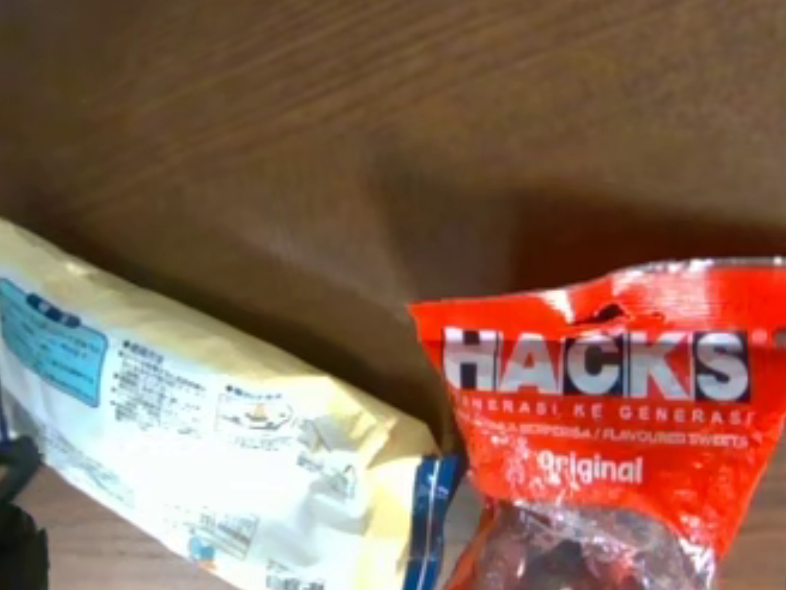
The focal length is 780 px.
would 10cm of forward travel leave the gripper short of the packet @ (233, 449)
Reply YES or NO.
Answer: YES
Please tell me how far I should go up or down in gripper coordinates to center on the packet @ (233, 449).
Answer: down by 11.7cm
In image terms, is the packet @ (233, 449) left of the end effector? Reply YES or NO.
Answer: YES
